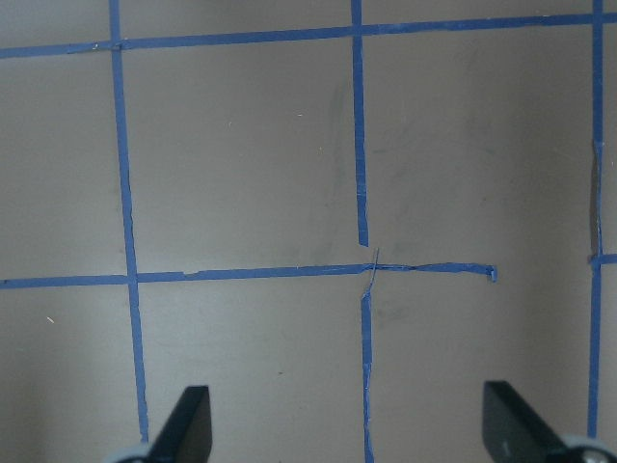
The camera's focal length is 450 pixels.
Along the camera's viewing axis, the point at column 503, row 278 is 18.1 inches out.
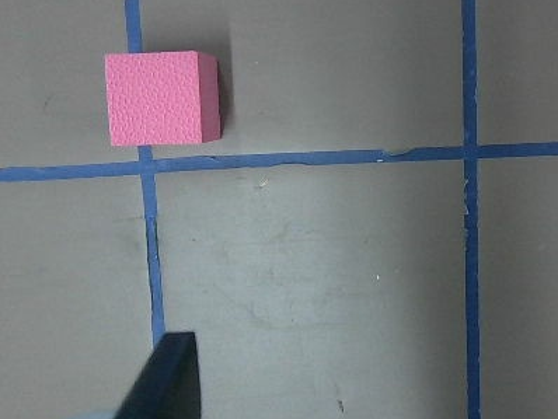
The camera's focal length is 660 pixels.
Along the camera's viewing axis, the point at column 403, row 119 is 18.3 inches out.
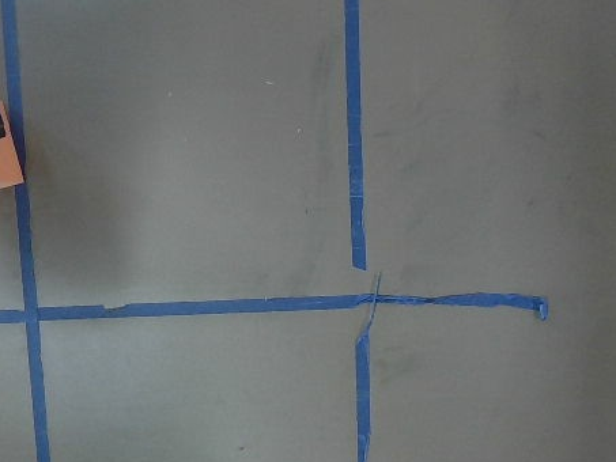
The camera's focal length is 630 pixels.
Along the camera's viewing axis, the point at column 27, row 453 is 18.2 inches out.
